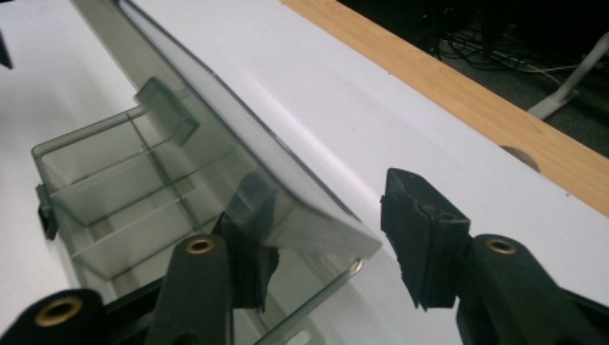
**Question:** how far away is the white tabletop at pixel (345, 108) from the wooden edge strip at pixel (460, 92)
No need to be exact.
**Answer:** Taking depth into account, the wooden edge strip at pixel (460, 92) and the white tabletop at pixel (345, 108) are 6in apart.

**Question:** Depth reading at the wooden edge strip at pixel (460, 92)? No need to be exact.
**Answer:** The depth of the wooden edge strip at pixel (460, 92) is 14in.

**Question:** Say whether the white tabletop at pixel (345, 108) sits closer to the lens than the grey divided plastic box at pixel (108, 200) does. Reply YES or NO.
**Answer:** NO

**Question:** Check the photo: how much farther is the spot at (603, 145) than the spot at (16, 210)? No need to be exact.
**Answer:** The front-to-back separation from the spot at (16, 210) back to the spot at (603, 145) is 41in.

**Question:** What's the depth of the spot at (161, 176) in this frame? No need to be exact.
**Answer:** The depth at the spot at (161, 176) is 9in.

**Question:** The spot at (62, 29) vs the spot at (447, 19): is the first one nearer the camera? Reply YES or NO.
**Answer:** YES

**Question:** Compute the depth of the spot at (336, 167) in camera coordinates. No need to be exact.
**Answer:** The depth at the spot at (336, 167) is 10in.

